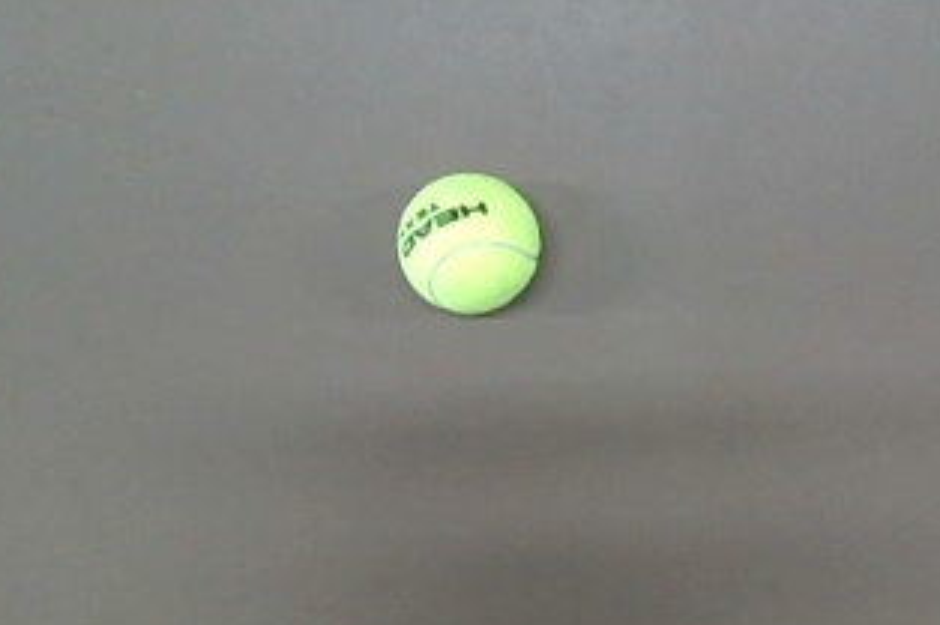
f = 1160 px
Along the viewing direction, how far away is the tennis ball at (468, 246)?
A: 52.3cm B: 32.4cm
Answer: A
What does the tennis ball at (468, 246) measure across?
A: 11.0cm B: 6.7cm
Answer: B
